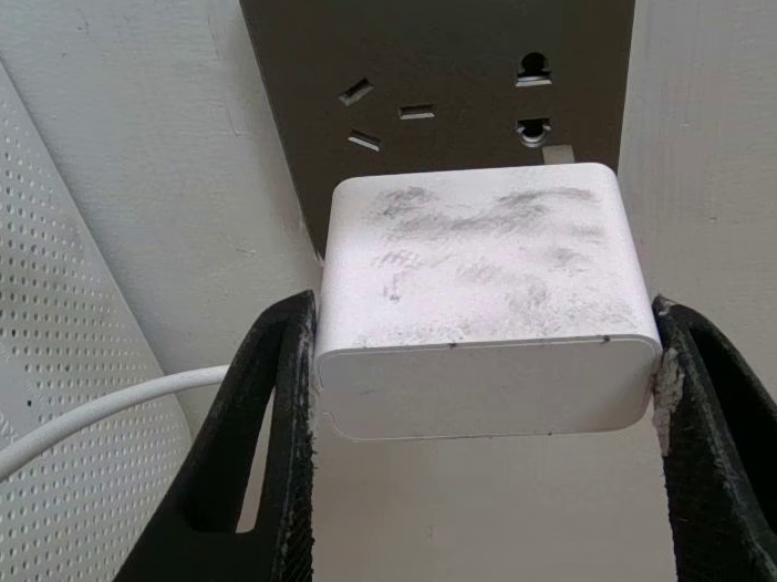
Is the adapter too wide to go between the gripper's fingers at their full opening of 10 cm? Answer yes or no.
No

With respect to the camera, is the adapter moved farther or closer when it's brought to the wall socket?
Farther

Which vertical direction in the frame gets the adapter over to the wall socket?
Up

